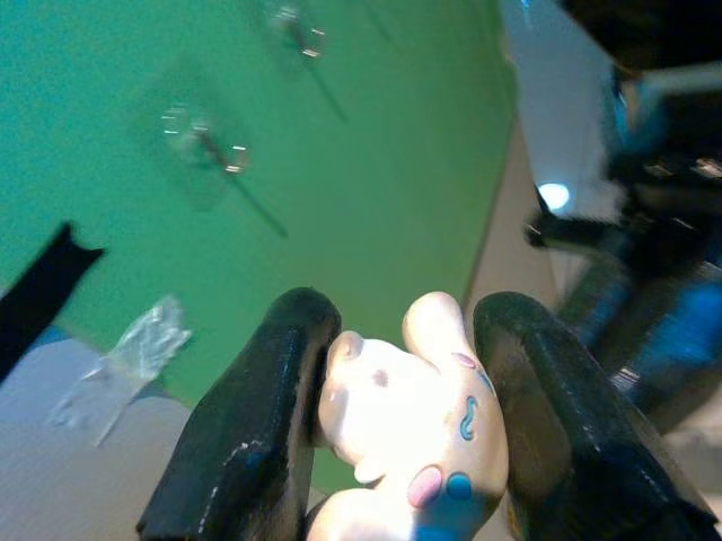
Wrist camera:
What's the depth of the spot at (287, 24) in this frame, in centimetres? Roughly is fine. 29 centimetres
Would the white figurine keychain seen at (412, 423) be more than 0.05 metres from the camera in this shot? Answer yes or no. yes
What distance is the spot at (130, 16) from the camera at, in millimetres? 208 millimetres
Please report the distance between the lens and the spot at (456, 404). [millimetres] 76 millimetres
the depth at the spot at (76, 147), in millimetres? 187 millimetres
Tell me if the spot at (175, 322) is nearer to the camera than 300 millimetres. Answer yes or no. yes
